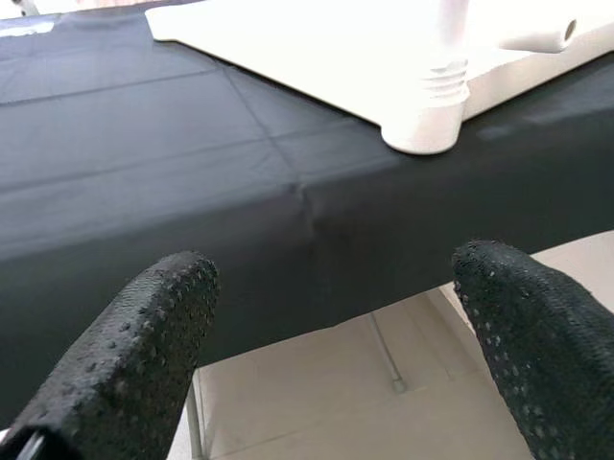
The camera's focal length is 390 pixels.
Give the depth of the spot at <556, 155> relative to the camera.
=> 0.273 m, roughly.
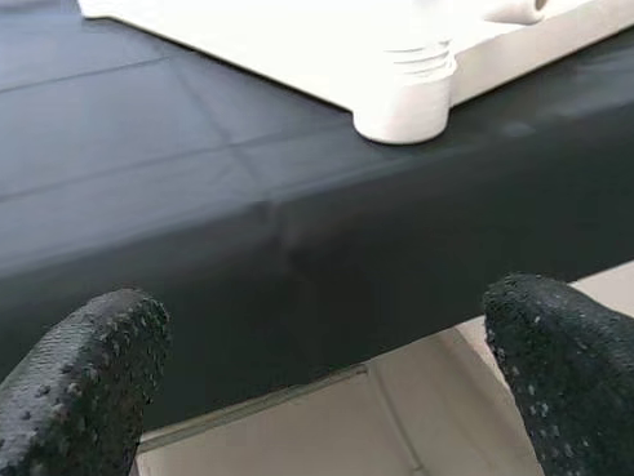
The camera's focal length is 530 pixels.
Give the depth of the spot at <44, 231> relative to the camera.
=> 0.232 m, roughly.
